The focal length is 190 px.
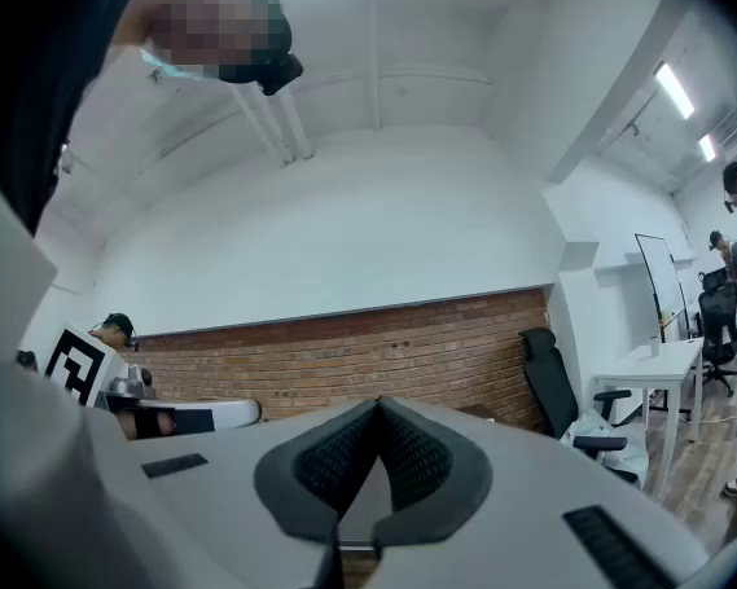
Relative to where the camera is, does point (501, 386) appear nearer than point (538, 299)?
Yes

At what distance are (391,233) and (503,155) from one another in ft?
4.629

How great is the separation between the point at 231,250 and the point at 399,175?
1.382m

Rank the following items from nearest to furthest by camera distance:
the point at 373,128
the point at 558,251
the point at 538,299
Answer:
1. the point at 558,251
2. the point at 538,299
3. the point at 373,128

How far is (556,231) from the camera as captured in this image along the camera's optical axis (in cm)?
93.5

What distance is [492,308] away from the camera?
3.794ft

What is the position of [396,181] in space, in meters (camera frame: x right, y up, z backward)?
(0.204, 0.836, -1.328)

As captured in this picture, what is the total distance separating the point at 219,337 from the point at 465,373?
1.747 m

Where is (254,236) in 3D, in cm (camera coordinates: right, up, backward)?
(-83.5, 42.8, -130.4)

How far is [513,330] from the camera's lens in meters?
1.102

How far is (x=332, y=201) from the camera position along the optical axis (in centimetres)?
132.2

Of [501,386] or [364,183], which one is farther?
[364,183]

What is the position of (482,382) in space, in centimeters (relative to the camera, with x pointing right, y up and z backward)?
(70.5, -54.7, -103.8)

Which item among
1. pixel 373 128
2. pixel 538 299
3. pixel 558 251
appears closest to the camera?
pixel 558 251

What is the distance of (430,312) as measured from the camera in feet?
3.908

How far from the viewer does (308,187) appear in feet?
4.553

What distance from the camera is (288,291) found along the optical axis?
1.162m

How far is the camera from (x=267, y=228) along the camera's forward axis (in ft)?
4.297

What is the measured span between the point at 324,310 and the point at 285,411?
0.715 metres

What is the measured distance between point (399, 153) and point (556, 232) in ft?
4.346

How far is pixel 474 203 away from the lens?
1.224 metres

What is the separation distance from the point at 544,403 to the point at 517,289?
701mm

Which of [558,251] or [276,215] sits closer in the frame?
[558,251]
